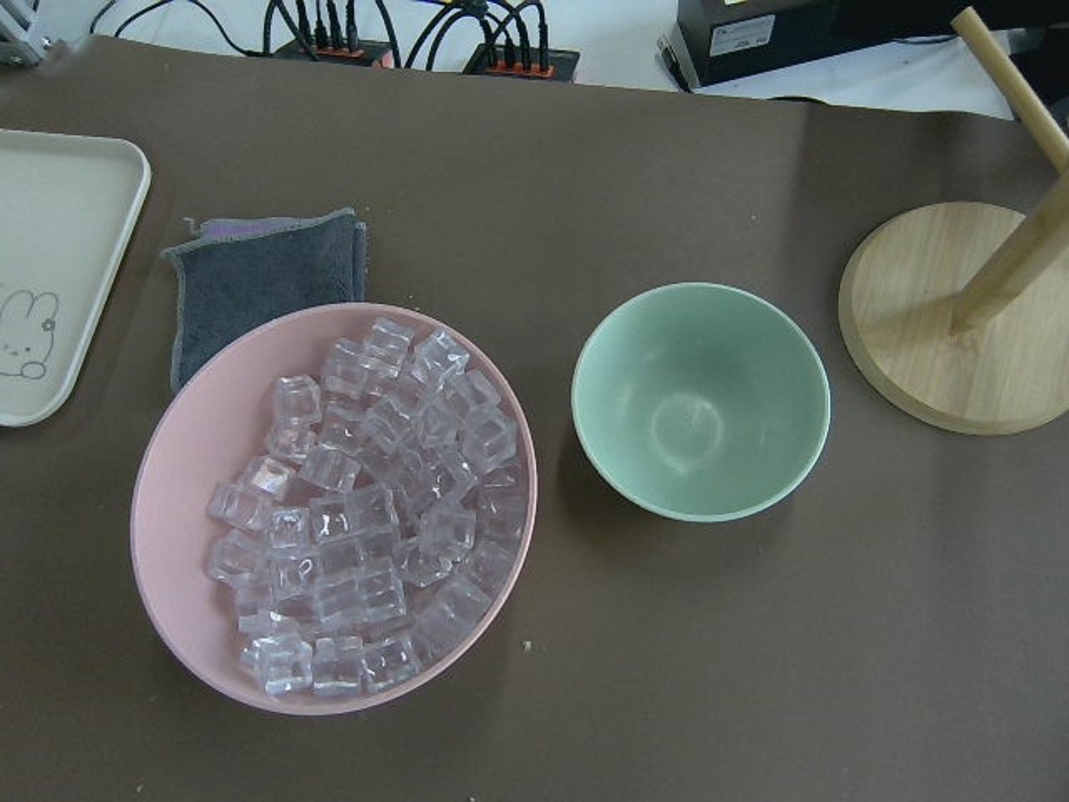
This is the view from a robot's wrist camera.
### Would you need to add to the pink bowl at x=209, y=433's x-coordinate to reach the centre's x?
yes

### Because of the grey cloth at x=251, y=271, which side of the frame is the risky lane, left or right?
left

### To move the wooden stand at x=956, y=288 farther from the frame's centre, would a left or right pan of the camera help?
left

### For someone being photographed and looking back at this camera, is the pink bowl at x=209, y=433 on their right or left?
right

